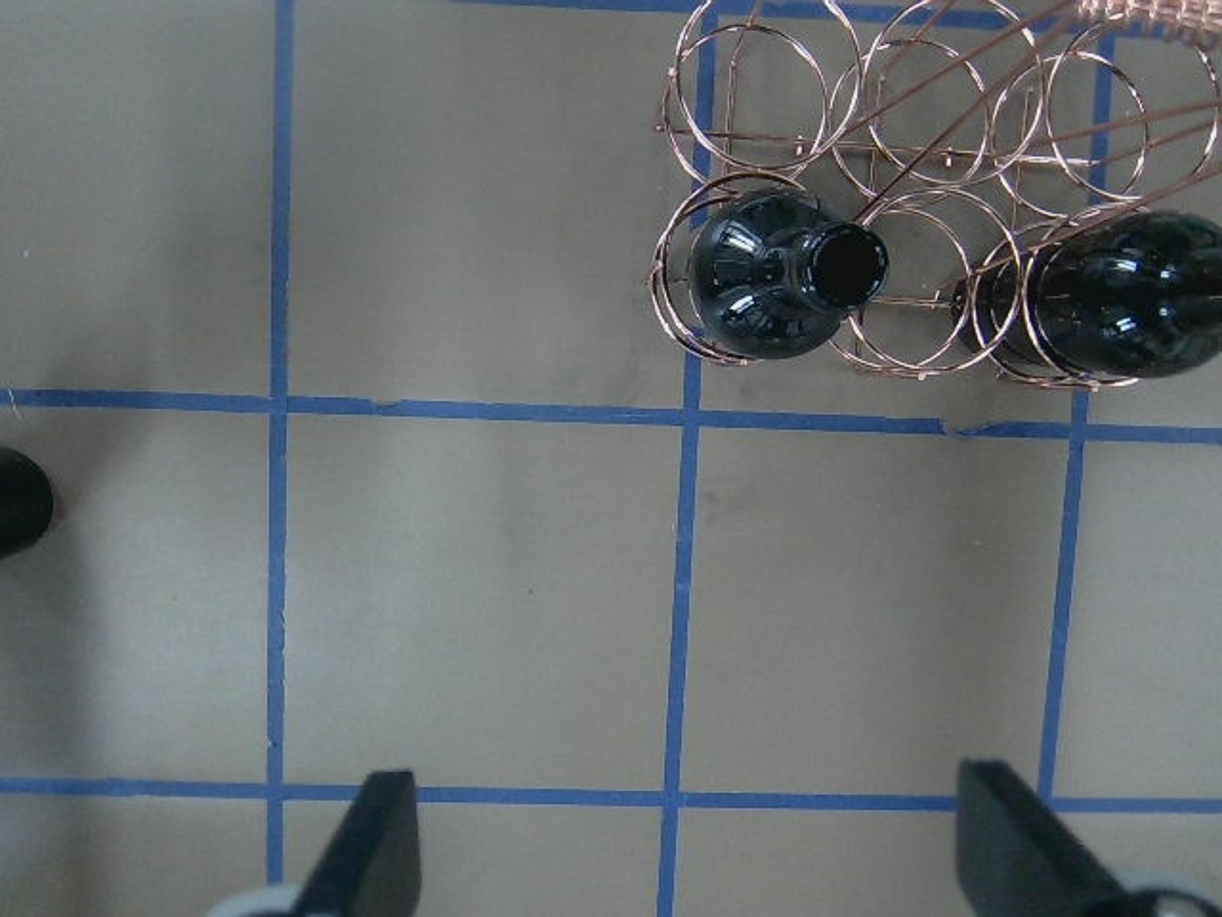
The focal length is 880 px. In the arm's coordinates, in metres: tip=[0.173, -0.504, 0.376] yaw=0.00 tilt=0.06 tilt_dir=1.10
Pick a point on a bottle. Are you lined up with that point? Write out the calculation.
Bottle: pixel (774, 306)
Spot straight below the gripper: (621, 530)
Gap right in the image ≈ 0.056 m
Gap up in the image ≈ 0.110 m
Image right, in the arm's axes = (cos(yaw), sin(yaw)) = (cos(0.00), sin(0.00)) = (1.000, 0.000)
Image up, in the arm's axes = (-sin(yaw), cos(yaw)) = (0.000, 1.000)
Move = gap right × image right + gap up × image up = 0.056 × (1.000, 0.000) + 0.110 × (0.000, 1.000) = (0.056, 0.110) m
New position = tip + move = (0.173, -0.504) + (0.056, 0.110) = (0.229, -0.394) m
Distance to move = √(0.056² + 0.110²) = 0.123 m
Lined up (within 0.02 m)? 0.123 ≥ 0.02, so no
